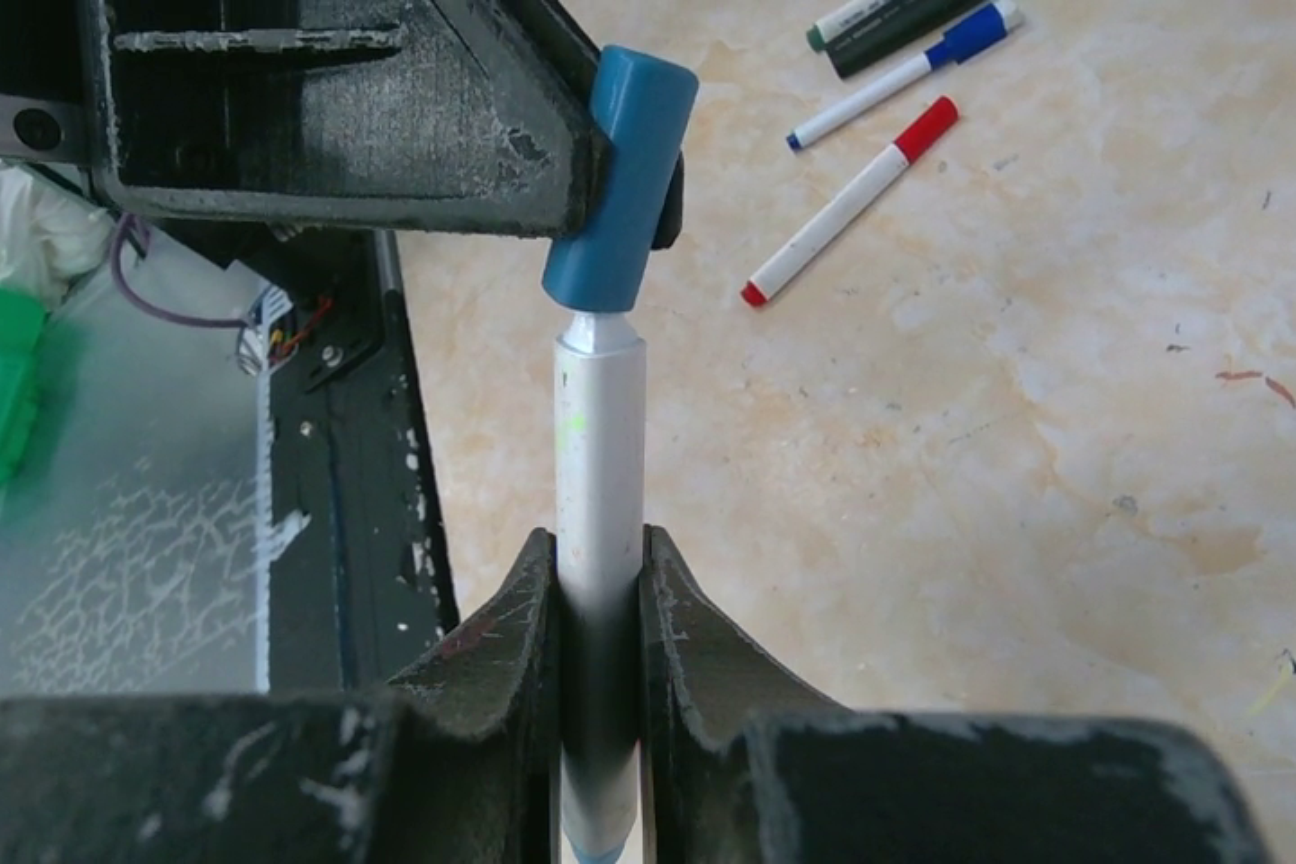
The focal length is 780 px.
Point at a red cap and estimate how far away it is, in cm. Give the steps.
Pixel: (918, 135)
Edge pixels: (901, 153), (953, 104)
Span in the image = sqrt((953 - 901)^2 + (153 - 104)^2) = 71 px
True span: about 3.1 cm
Depth = focal length * true span / span in the image = 780 * 3.1 / 71 = 34.1 cm
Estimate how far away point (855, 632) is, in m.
0.276
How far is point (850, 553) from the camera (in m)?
0.288
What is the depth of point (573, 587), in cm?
11.0
